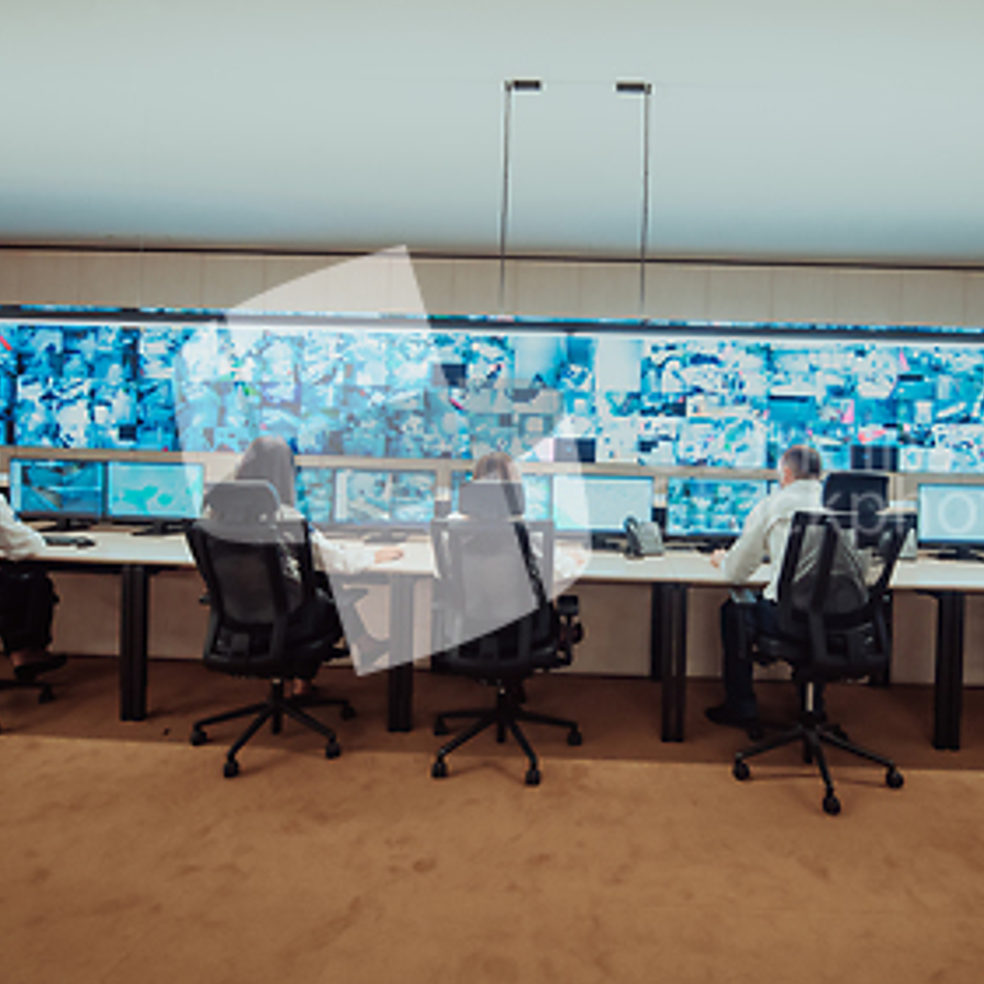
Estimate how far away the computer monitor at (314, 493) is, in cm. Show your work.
Endpoints: (315, 467), (315, 523)
True span ≈ 31.5 cm
Apparent span = 523 - 467 = 56 px
Focal length ≈ 720 px
Depth = focal length · true span / apparent span = 720 · 31.5 / 56 = 405.0 cm
